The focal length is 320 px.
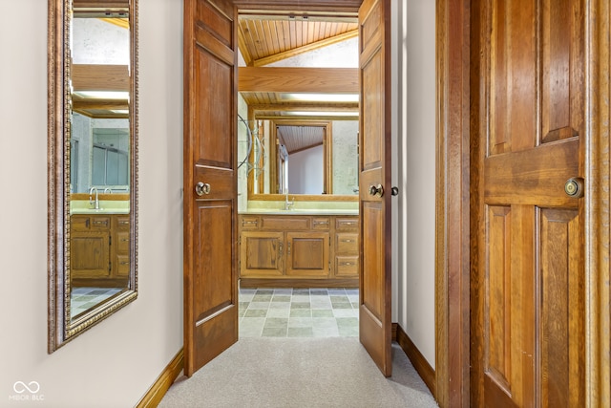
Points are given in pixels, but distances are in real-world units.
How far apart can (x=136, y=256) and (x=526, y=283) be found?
146 centimetres

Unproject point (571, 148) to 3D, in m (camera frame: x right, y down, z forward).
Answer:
(0.73, -0.15, 0.87)

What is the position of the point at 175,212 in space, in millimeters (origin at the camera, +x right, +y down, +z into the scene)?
(-694, 46, 1686)

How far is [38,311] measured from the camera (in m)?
0.83

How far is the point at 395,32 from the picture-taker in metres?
2.17

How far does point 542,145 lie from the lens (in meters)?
0.98

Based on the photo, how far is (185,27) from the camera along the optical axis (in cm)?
169

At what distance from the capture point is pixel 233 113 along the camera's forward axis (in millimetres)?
2160

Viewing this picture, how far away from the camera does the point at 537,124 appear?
1003 mm

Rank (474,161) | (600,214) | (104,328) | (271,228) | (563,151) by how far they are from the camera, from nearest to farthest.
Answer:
(600,214), (563,151), (104,328), (474,161), (271,228)

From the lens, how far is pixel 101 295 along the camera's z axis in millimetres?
1105

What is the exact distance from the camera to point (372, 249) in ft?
6.32

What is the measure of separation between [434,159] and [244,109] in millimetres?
3030

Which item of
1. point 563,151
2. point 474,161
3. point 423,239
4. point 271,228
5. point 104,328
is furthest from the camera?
point 271,228

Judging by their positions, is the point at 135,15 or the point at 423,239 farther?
the point at 423,239

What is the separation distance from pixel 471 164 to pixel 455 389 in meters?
0.98

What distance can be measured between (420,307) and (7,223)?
1781mm

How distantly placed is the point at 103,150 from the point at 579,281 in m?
1.54

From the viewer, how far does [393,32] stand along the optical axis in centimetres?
217

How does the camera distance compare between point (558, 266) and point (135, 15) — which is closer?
point (558, 266)

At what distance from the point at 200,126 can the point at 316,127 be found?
253cm

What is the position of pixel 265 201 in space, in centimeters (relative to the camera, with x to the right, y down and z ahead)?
(-52, -4, 414)

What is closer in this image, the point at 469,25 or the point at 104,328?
the point at 104,328
